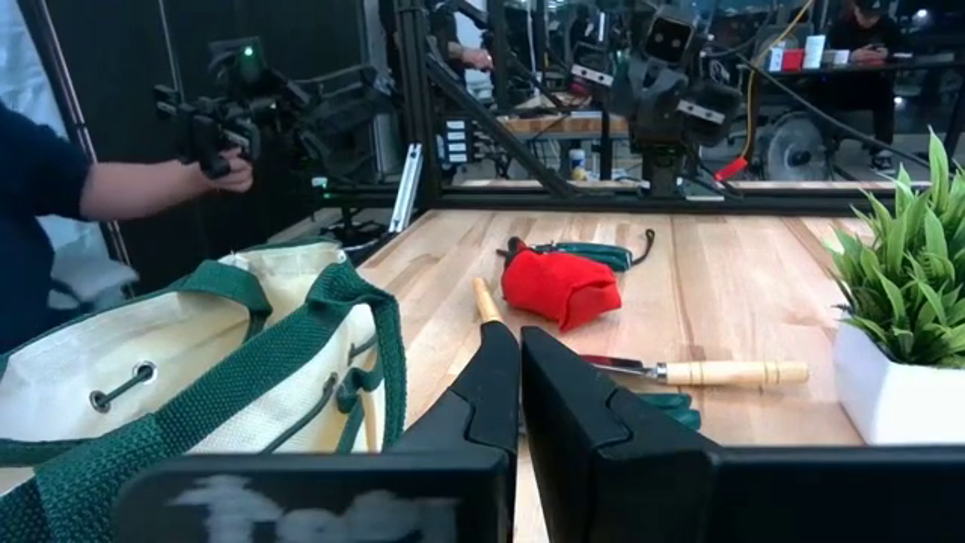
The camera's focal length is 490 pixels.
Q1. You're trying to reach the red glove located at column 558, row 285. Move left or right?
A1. right

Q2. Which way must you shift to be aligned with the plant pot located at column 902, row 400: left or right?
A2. right

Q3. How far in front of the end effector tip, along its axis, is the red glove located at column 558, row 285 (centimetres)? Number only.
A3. 29.8

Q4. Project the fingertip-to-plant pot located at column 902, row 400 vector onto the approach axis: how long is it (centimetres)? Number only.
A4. 12.7

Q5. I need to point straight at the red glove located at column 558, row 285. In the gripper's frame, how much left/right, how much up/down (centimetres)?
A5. right: 5.8, down: 10.8

